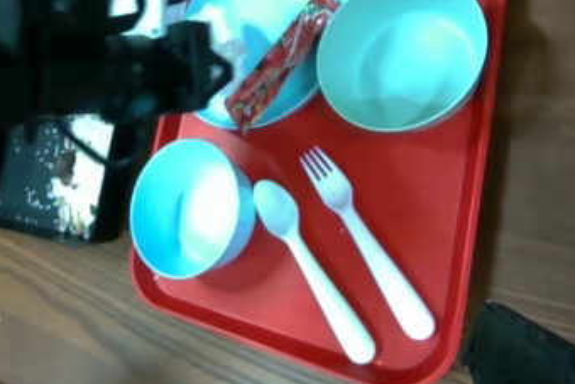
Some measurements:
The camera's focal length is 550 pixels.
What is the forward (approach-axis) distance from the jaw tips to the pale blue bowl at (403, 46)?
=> 34.7 centimeters
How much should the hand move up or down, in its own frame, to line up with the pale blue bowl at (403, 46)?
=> down by 5.0 centimeters
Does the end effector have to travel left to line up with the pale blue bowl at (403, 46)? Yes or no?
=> no
